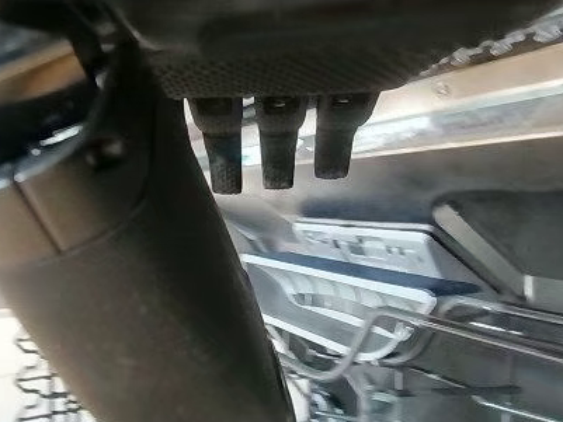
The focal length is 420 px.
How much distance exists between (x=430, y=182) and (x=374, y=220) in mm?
52

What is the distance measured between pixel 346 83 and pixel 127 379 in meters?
0.065

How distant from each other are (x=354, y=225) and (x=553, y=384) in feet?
0.486

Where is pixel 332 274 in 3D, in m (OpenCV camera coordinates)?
(0.038, 0.049, 0.327)

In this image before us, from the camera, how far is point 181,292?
0.066 meters

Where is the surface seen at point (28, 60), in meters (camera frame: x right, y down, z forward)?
(-0.030, -0.018, 0.051)

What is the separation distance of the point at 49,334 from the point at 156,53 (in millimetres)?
48

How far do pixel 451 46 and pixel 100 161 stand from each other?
0.172 feet

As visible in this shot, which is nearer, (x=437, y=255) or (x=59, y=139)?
(x=59, y=139)

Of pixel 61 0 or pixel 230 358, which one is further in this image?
pixel 230 358

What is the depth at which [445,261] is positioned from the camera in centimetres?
26.8

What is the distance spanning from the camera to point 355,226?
12.39 inches

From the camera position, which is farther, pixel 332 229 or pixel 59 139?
pixel 332 229

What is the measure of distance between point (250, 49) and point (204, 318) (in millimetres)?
43

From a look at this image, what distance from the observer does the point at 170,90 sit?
8.0 centimetres

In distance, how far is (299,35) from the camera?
0.062 m

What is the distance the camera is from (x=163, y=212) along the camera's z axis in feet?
0.204

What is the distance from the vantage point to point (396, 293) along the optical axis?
0.906ft

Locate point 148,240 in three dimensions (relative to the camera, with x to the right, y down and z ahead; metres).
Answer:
(-0.020, 0.004, 0.061)

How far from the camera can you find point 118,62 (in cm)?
5.5

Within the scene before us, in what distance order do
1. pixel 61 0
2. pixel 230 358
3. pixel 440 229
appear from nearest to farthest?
pixel 61 0 < pixel 230 358 < pixel 440 229

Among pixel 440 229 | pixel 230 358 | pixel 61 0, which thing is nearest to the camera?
pixel 61 0

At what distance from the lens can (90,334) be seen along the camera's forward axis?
2.54 inches
